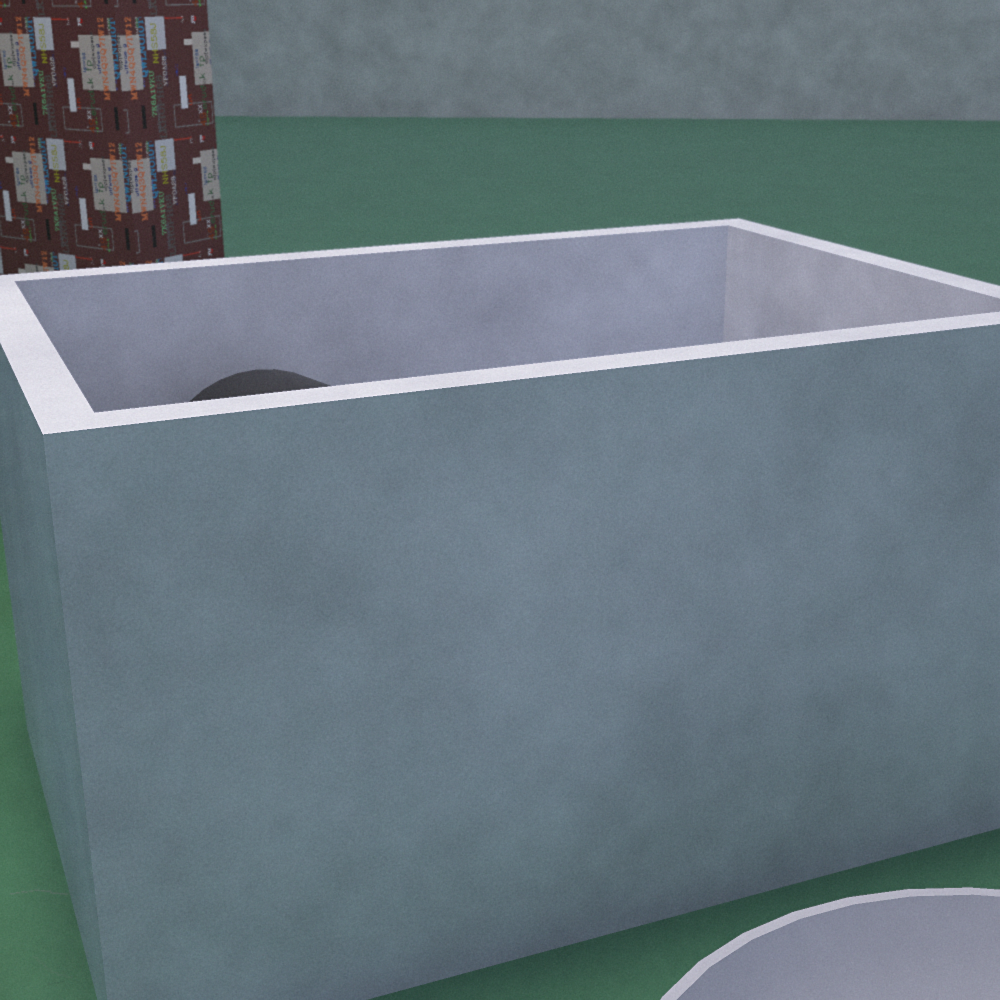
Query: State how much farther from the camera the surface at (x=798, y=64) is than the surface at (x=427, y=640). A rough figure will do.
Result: 249 centimetres
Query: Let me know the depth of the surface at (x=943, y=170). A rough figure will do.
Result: 213 centimetres
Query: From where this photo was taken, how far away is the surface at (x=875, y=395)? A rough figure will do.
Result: 41 centimetres
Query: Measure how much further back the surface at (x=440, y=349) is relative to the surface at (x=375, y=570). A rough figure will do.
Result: 19 centimetres
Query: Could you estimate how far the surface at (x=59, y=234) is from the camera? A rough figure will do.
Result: 72 centimetres
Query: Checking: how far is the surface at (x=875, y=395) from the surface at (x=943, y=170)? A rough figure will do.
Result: 185 centimetres
